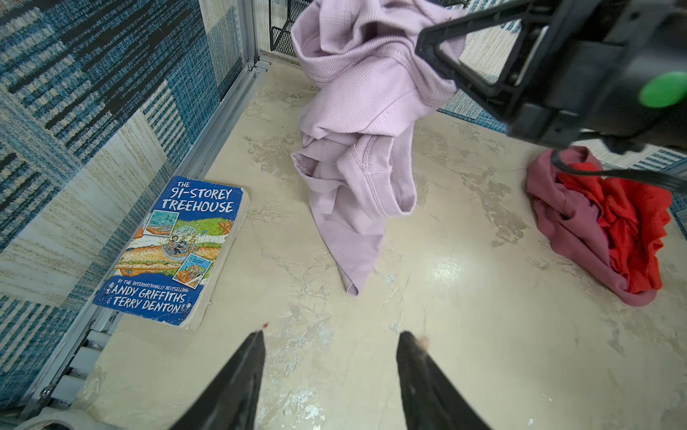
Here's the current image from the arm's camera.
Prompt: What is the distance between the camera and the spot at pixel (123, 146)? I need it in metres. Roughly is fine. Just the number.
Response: 0.35

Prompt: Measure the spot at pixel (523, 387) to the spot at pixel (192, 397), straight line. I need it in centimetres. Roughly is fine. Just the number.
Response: 47

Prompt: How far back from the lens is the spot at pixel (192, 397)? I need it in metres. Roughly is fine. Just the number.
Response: 0.30

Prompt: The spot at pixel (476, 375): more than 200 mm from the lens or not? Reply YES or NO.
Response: YES

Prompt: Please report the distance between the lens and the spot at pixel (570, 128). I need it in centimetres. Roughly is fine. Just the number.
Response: 13

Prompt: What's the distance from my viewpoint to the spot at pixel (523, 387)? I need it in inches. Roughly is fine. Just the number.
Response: 15

